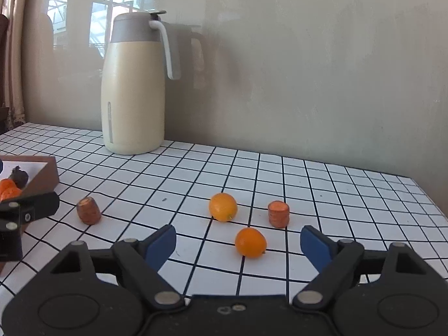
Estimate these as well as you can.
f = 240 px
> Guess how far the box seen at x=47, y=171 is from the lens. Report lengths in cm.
27.4
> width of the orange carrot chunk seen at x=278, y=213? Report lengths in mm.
26
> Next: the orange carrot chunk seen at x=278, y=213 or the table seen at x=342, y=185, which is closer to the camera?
orange carrot chunk
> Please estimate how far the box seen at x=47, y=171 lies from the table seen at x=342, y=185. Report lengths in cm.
49.3
